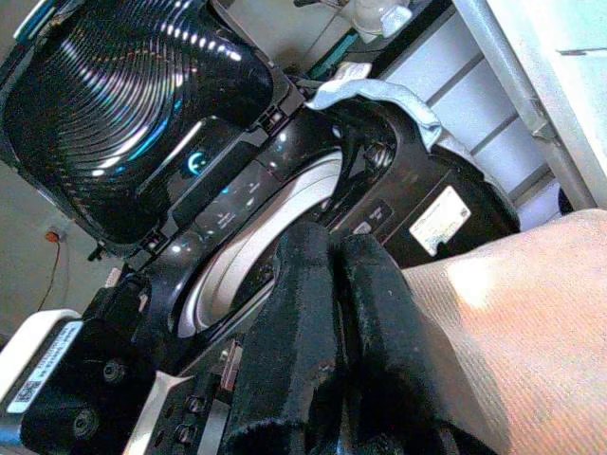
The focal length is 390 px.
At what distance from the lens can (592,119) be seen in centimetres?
28.8

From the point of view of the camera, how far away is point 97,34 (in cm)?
64.9

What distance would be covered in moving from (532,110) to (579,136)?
0.040 metres

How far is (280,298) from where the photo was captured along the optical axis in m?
0.069

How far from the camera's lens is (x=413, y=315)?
6.4 centimetres

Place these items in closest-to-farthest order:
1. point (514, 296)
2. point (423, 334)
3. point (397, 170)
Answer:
point (423, 334) → point (514, 296) → point (397, 170)

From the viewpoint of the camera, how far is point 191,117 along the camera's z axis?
0.662m

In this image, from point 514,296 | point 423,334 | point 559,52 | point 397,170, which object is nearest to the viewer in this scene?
point 423,334

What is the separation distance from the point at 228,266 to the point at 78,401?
2.063 feet

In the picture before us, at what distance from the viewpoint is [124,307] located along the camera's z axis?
0.166 m

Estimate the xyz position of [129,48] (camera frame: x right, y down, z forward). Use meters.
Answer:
(-0.295, -0.293, 0.647)

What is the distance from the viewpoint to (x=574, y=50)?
259 mm

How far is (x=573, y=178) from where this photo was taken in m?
0.339

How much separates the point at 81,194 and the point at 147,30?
0.318 metres

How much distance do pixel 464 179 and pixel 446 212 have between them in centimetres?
4.0

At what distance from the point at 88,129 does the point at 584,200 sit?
0.734m

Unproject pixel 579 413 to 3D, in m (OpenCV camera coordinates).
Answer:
(0.053, 0.037, 0.073)

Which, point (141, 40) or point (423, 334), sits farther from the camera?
point (141, 40)

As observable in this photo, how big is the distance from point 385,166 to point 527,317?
0.994 feet

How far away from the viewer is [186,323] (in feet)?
2.272

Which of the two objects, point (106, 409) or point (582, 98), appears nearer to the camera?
point (106, 409)

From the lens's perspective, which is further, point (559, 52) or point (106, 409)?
point (559, 52)

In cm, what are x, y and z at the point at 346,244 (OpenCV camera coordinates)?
(1.0, 0.5, 8.9)
